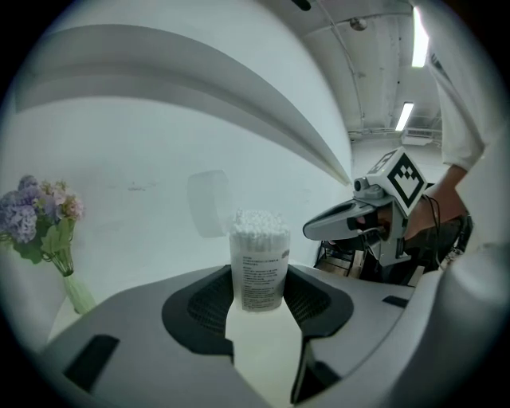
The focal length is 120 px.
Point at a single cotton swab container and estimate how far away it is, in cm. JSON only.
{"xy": [258, 266], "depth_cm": 7.1}
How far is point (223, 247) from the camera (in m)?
0.48
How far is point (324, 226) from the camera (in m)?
0.15
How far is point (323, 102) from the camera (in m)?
0.93
